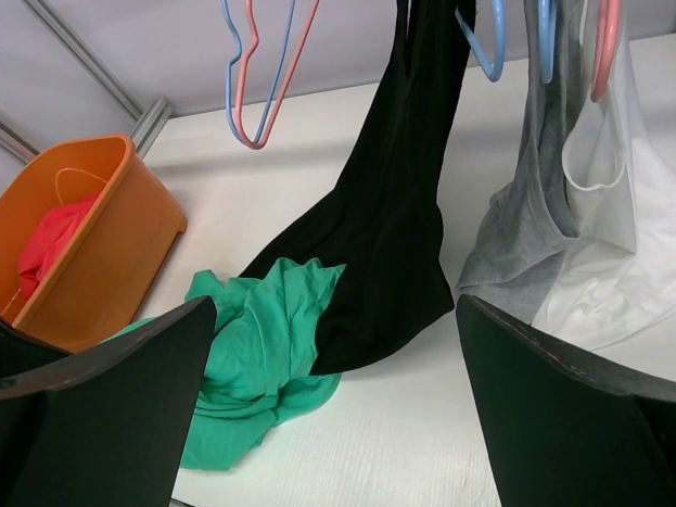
camera range to the point at 187,59:
87.8 centimeters
camera range to the point at 510,52:
69.4 centimeters
camera range to the point at 360,363:
44.1 centimeters
camera range to the point at 571,486:
7.9 centimeters
